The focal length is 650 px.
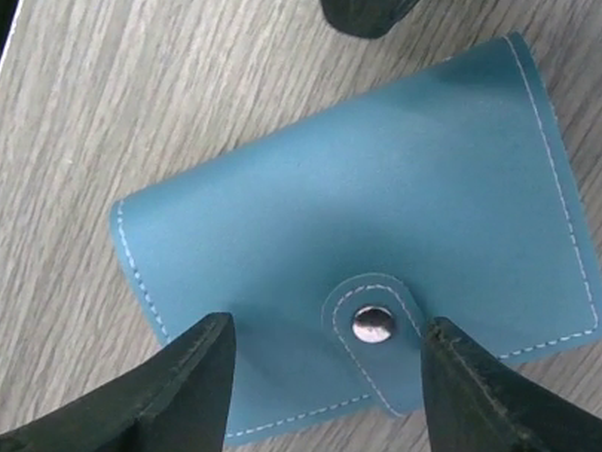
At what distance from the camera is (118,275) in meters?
0.182

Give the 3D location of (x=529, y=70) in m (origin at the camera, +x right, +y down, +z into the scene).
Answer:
(0.048, -0.032, 0.132)

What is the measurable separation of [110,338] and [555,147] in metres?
0.131

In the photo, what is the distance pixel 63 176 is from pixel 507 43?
118 millimetres

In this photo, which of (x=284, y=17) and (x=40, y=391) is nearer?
(x=284, y=17)

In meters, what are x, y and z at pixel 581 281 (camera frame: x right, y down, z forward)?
(0.064, 0.013, 0.142)

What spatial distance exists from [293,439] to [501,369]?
0.331 feet

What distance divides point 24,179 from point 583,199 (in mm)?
147

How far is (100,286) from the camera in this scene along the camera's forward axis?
184mm

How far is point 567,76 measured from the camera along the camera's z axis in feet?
0.495

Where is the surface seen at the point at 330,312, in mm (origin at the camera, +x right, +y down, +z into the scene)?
(7, 20, 148)

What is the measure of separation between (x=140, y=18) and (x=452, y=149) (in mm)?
83

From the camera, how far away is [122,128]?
17.0cm

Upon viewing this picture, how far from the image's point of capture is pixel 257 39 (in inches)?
6.26

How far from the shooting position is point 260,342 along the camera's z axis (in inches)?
6.07

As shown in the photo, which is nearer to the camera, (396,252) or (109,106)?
(396,252)

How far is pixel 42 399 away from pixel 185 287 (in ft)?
0.255

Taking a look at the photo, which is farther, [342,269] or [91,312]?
[91,312]

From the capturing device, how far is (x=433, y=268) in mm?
144

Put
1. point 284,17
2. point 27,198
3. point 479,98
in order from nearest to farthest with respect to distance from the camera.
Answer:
point 479,98 < point 284,17 < point 27,198

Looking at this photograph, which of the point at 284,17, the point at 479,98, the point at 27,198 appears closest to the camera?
the point at 479,98

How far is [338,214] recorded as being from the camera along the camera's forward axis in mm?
143

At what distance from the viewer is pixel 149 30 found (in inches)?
6.39
